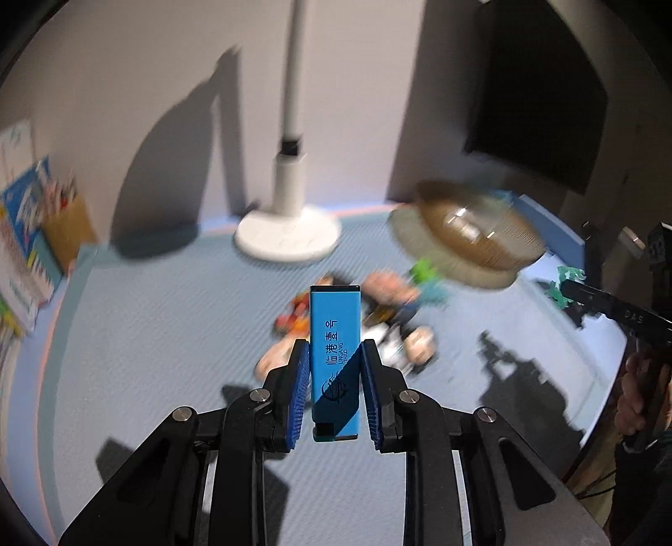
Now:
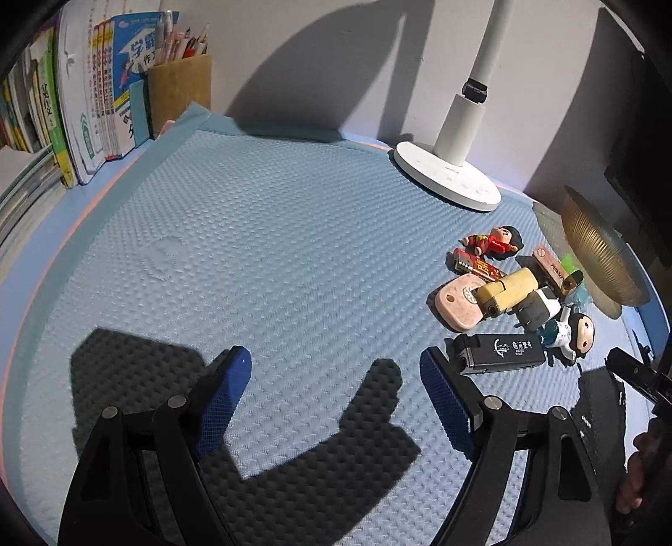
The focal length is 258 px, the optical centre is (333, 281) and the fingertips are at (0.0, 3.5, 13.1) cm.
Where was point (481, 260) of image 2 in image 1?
[303, 317]
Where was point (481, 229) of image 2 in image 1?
[313, 281]
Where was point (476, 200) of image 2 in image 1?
[308, 252]
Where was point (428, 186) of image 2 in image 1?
[264, 257]
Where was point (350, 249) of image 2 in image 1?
[207, 347]
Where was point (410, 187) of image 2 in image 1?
[249, 266]
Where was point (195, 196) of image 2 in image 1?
[103, 331]
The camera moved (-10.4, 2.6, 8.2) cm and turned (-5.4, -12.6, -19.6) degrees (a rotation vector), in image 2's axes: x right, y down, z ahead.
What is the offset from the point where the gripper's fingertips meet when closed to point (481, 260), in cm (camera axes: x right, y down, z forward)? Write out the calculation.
Match in image 1: (303, 317)
Lens distortion: too large to triangulate
Depth ≈ 18.9 cm
Right of the camera ≈ 12.4 cm
Down from the camera ≈ -1.8 cm
Offset = (right, down, depth) − fingertips = (12.4, -1.8, 18.9) − (0.0, 3.5, 13.1) = (12.4, -5.3, 5.8) cm
Between the fingers? no
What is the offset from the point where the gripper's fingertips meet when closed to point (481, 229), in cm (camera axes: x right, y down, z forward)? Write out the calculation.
Match in image 1: (313, 281)
Lens distortion: too large to triangulate
Depth ≈ 23.8 cm
Right of the camera ≈ 15.8 cm
Down from the camera ≈ -5.5 cm
Offset = (right, down, depth) − fingertips = (15.8, -5.5, 23.8) − (0.0, 3.5, 13.1) = (15.8, -9.0, 10.7) cm
Between the fingers? no
